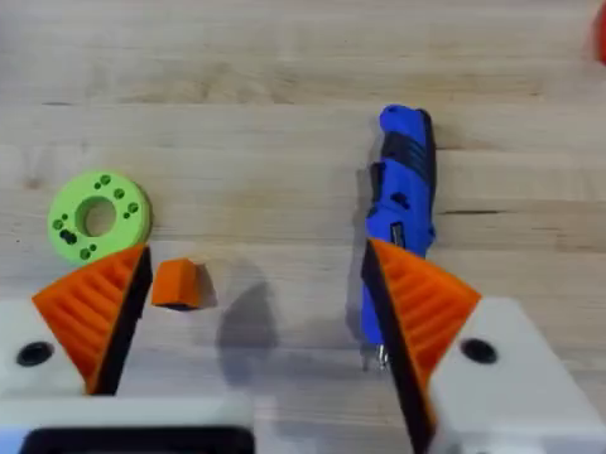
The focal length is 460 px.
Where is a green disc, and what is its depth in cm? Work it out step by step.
Location: (96, 188)
Edge pixels: (48, 232), (144, 195)
Apparent span = sqrt((144 - 48)**2 + (232 - 195)**2) = 103 px
Actual span ~ 9.2 cm
Distance = focal length * actual span / apparent span = 460 * 9.2 / 103 = 41.1 cm
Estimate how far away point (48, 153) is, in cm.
45.2
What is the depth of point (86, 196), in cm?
41.7
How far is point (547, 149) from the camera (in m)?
0.414
